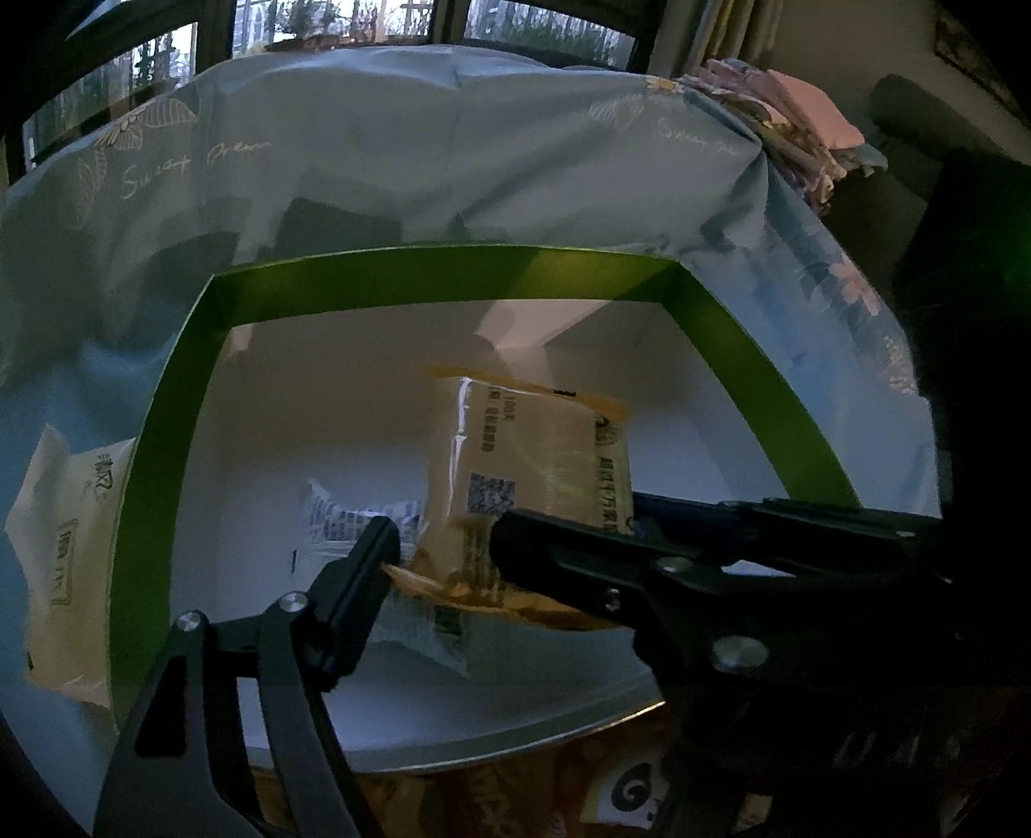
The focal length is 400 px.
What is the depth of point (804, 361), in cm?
30.1
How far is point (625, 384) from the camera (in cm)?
22.8
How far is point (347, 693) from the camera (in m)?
0.110
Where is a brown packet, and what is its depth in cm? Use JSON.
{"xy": [510, 443], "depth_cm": 11.4}
